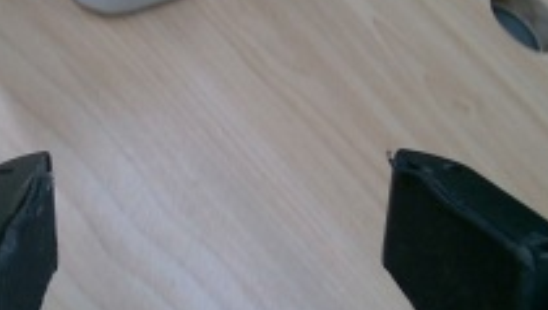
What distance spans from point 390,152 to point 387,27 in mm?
76

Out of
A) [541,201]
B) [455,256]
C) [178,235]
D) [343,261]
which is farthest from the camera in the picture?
[541,201]

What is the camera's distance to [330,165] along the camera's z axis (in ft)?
0.816

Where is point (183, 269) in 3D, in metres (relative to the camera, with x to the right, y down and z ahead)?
(-0.032, 0.041, 0.200)

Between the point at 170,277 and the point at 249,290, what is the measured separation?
0.097 ft

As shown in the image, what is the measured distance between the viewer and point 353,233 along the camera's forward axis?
0.238 meters

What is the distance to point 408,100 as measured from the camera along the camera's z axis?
0.286 meters

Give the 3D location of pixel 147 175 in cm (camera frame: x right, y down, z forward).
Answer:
(-4.8, 0.8, 21.1)

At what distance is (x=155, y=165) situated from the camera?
214mm

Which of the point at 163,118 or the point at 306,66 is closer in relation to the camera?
the point at 163,118

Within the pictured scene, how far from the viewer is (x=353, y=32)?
0.294 metres

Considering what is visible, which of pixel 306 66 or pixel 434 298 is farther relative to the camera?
pixel 306 66

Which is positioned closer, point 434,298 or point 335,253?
point 434,298

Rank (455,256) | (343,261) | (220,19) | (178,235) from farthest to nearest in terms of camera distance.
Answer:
(220,19), (343,261), (178,235), (455,256)

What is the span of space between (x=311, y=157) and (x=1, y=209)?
182mm

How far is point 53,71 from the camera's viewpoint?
213 millimetres

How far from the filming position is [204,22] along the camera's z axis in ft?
0.844

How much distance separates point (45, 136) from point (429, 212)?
0.153 metres

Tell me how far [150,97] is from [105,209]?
0.175 ft

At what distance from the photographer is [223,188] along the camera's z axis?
22.2 cm

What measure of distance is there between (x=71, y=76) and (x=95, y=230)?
6.5 cm

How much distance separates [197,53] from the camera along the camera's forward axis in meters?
0.247

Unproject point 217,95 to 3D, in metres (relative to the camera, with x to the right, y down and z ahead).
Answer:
(-0.024, -0.026, 0.241)
